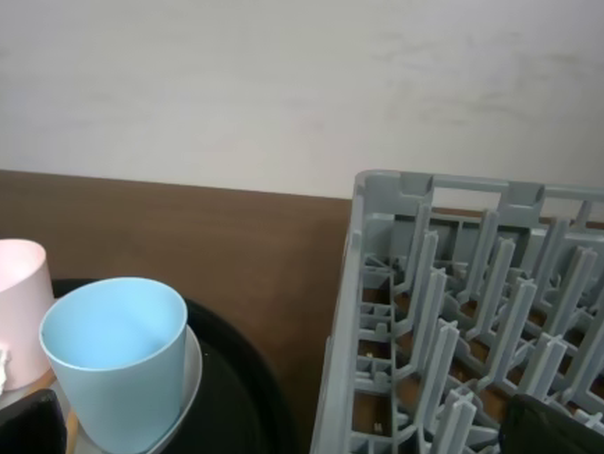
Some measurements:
the small blue cup maximum length = 10 cm
the small blue cup range from camera = 28 cm
the small blue cup real width = 6 cm
